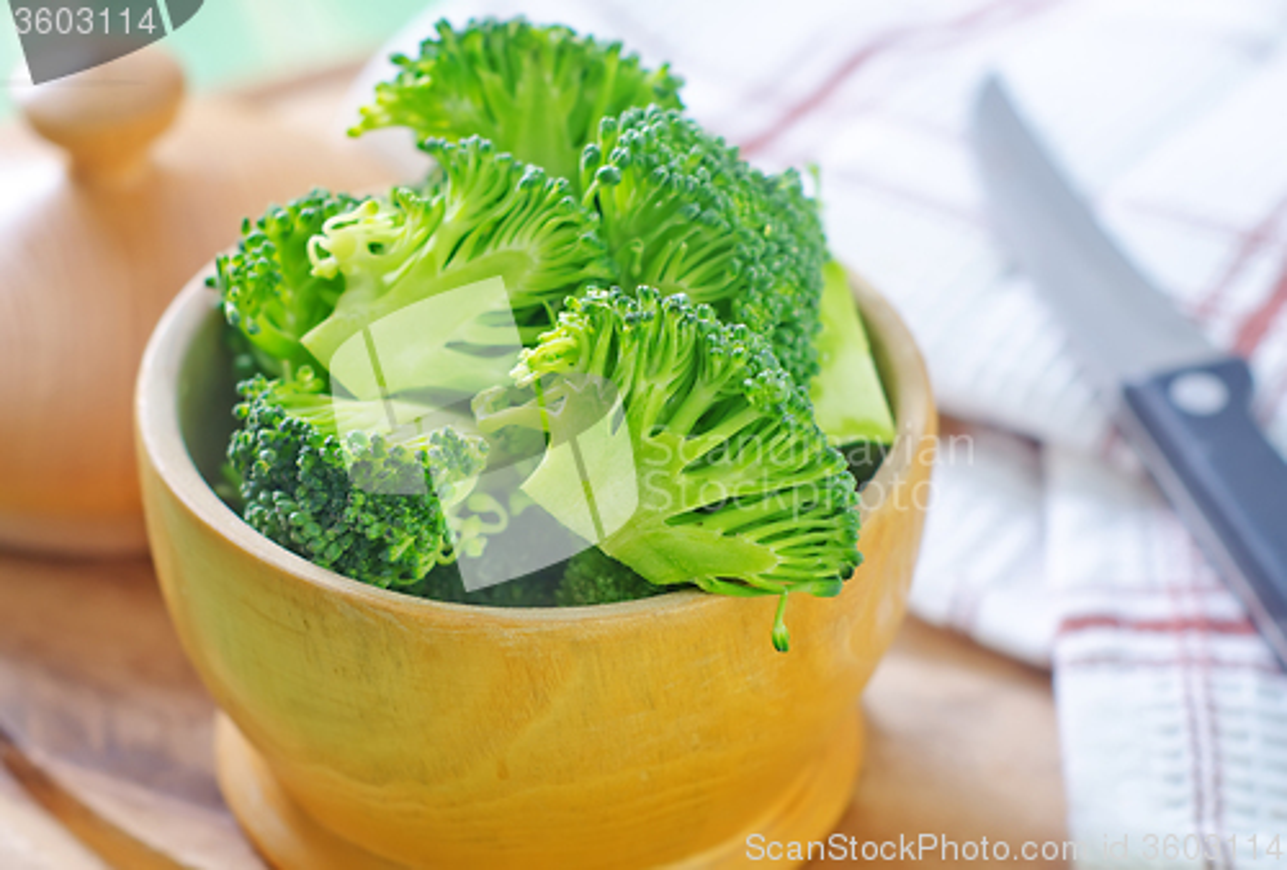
Q1. In this photo, does the beige wooden knob at (106, 114) lie less than 17 cm from the point the shot was taken from?
A1. nope

Q2. In this photo, does pixel (572, 667) lie less than 11 cm from the point the shot was taken from?
A2. nope

Q3. In this photo, does the broccoli at (691, 451) lie less than 50 cm from the point the shot was taken from?
A3. yep

Q4. In this photo, does pixel (1010, 389) lie less than 20 cm from the point the shot was taken from?
A4. nope

Q5. In this photo, does pixel (714, 624) lie less than 50 cm from the point the shot was taken from?
A5. yep

Q6. In this photo, does pixel (1102, 492) lie less than 20 cm from the point the shot was taken from?
A6. nope

Q7. how far is it the broccoli at (691, 451) to the beige wooden knob at (106, 114)
(Unit: cm) No need to be exact.
A7. 17

Q8. Pixel (1102, 492) to pixel (1010, 389), how far (cm)? No need to be exact.
A8. 3

